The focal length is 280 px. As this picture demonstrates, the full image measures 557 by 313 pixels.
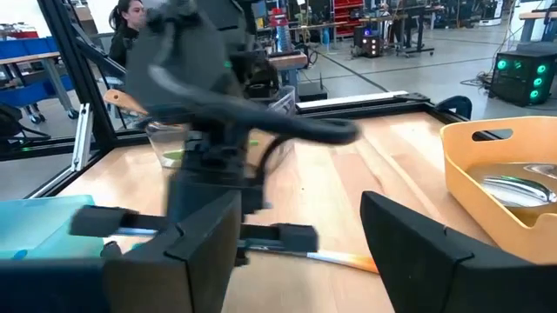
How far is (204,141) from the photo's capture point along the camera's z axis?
179 mm

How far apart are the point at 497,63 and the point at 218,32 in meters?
3.898

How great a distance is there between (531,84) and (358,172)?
3.403 m

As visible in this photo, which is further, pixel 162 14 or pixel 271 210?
pixel 271 210

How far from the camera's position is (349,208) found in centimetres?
34.5

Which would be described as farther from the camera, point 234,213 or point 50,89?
point 50,89

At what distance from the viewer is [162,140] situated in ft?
1.605

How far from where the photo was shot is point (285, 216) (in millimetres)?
347

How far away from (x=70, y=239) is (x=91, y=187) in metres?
0.242

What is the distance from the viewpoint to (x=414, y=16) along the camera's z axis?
5.375 metres

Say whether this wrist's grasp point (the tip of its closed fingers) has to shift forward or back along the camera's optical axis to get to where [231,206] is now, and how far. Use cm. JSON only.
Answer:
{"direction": "back", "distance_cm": 2.0}

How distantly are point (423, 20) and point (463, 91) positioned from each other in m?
2.707

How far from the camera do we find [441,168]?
402 millimetres

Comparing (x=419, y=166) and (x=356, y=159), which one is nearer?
(x=419, y=166)

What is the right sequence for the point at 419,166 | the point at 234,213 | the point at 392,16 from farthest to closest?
the point at 392,16, the point at 419,166, the point at 234,213

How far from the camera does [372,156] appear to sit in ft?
1.514

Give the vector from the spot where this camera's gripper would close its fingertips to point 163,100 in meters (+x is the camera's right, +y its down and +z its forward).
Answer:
(-0.075, -0.049, 0.048)

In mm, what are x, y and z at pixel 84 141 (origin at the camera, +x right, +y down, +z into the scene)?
(-398, -27, 578)

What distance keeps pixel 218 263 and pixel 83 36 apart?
66.1 centimetres

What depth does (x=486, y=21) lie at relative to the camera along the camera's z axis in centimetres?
515.2

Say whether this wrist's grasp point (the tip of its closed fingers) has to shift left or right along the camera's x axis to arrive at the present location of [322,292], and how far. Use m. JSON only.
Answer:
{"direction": "right", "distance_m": 0.028}

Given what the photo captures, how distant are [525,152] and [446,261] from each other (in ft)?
1.217

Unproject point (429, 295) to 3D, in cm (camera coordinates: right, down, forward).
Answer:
(3.6, 3.3, 6.6)

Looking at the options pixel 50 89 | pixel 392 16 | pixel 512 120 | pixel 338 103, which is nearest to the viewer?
pixel 512 120

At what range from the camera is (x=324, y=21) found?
17.553 ft

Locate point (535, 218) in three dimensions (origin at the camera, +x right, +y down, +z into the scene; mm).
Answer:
(231, 58, 251)

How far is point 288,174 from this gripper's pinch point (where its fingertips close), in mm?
331
